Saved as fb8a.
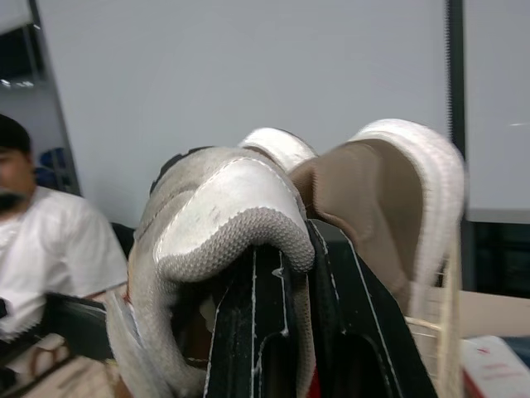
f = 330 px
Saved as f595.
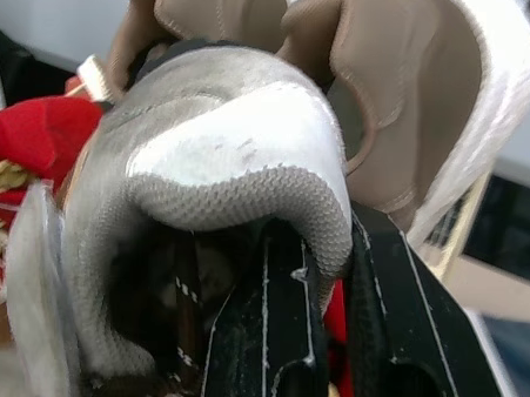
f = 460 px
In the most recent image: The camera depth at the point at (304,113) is 8 centimeters.
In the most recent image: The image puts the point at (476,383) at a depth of 6 centimeters.
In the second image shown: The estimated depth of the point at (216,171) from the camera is 6 centimeters.
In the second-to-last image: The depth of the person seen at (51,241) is 86 centimeters.
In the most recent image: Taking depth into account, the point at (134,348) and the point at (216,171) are 3 centimeters apart.
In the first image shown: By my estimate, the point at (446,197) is 18 centimeters from the camera.
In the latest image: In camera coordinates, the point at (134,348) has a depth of 8 centimeters.
